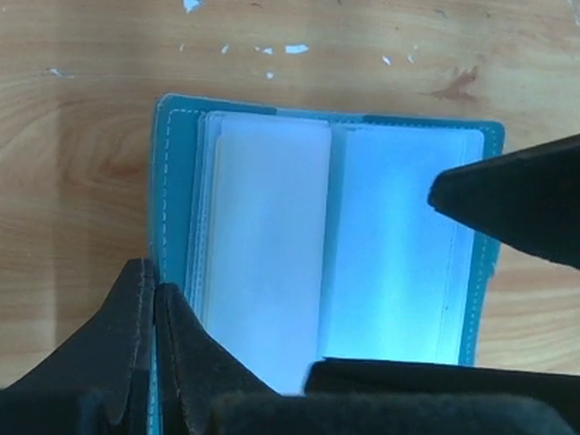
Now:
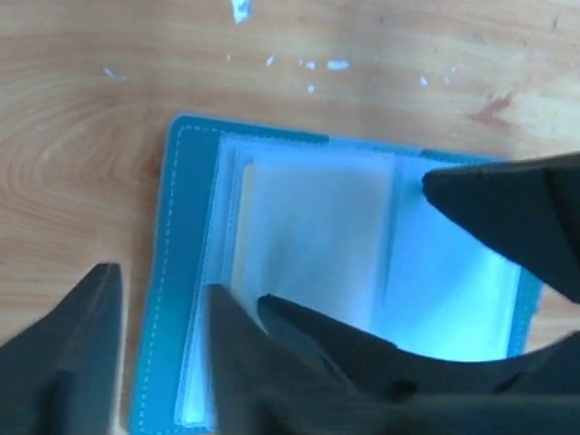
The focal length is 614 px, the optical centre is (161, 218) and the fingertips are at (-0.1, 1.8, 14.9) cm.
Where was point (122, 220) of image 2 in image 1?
[78, 223]
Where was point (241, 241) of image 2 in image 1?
[212, 231]
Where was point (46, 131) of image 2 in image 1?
out of view
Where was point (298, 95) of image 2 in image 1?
[257, 83]
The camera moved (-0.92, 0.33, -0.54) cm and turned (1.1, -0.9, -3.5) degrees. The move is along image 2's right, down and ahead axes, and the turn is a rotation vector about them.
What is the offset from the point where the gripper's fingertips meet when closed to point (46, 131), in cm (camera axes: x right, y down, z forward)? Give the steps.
Same point in image 1: out of view, so can't triangulate
Depth by eye ≈ 17.5 cm
Right of the camera = (x − centre x) × depth / focal length = (46 − 161) × 17.5 / 614 = -3.3 cm
Down from the camera = (y − centre y) × depth / focal length = (131 − 218) × 17.5 / 614 = -2.5 cm
From the fingertips = (right, down, depth) − fingertips = (-3.3, -2.5, 17.5) − (-0.1, 1.8, 14.9) = (-3.2, -4.3, 2.6) cm
Would the fingertips close on that exact spot? no
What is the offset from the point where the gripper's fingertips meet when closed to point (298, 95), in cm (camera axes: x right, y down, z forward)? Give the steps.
Same point in image 1: (257, 83)
Lens distortion: small
Corrected for the turn = (257, 83) rotated by (-1.1, 0.9, 3.5) degrees = (274, 101)
Shift in x = 274 − 298 = -24 px
Pixels from centre = 274 − 161 = 113 px
Depth = (focal length × move right − pixels from centre × move ahead) / shift = (614 × (-0.92) − 113 × (-0.54)) / (-24) = (-564.88 − (-61.02)) / (-24) = -503.86 / (-24) = 21.0 cm
Right of the camera = (x − centre x) × depth / focal length = (298 − 161) × 21.0 / 614 = 4.7 cm
Down from the camera = (y − centre y) × depth / focal length = (95 − 218) × 21.0 / 614 = -4.2 cm
From the fingertips = (right, down, depth) − fingertips = (4.7, -4.2, 21.0) − (-0.1, 1.8, 14.9) = (4.8, -6.0, 6.1) cm
Would the fingertips close on that exact spot? no
